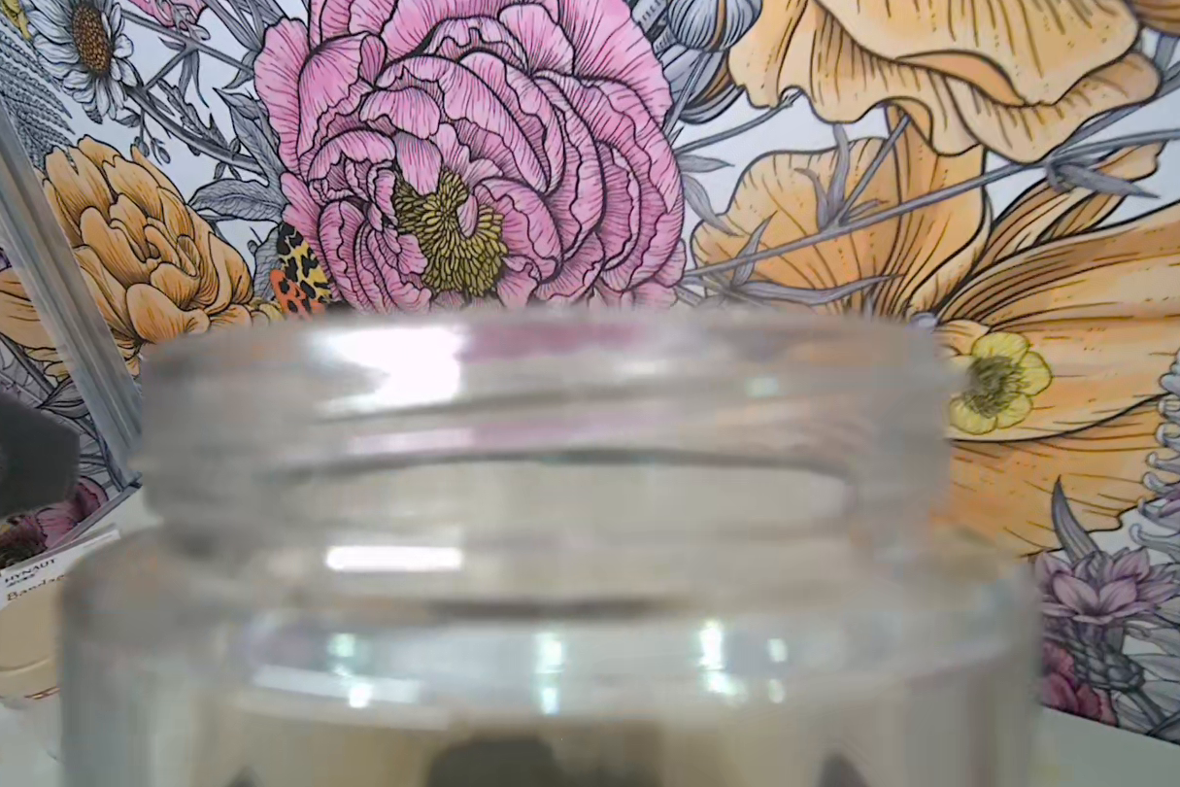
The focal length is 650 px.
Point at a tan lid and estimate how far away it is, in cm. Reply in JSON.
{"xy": [14, 652], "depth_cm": 44.3}
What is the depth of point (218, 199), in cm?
55.7
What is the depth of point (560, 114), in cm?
41.5
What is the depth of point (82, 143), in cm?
58.2
